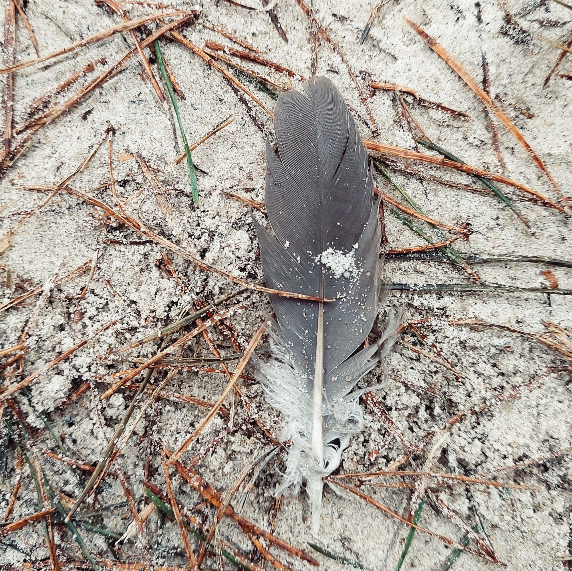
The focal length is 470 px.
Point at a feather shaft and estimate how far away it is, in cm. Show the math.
Location: (321, 272)
Edges: (314, 529), (318, 77)
Apparent size = √((318 - 314)² + (529 - 77)²) = 452 px
Real size ≈ 9.7 cm
Distance from the camera = focal length · real size / apparent size = 470 · 9.7 / 452 = 10.1 cm
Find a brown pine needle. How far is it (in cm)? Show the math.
Location: (180, 250)
Edges: (64, 188), (327, 300)
Apparent size = √((327 - 64)² + (300 - 188)²) = 286 px
Real size ≈ 6.3 cm
Distance from the camera = focal length · real size / apparent size = 470 · 6.3 / 286 = 10.4 cm
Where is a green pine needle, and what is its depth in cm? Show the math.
Location: (178, 120)
Edges: (156, 39), (197, 202)
Apparent size = √((197 - 156)² + (202 - 39)²) = 168 px
Real size ≈ 3.8 cm
Distance from the camera = focal length · real size / apparent size = 470 · 3.8 / 168 = 10.6 cm
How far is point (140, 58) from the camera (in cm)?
10.7
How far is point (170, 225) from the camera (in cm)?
10.6
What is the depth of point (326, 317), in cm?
10.0
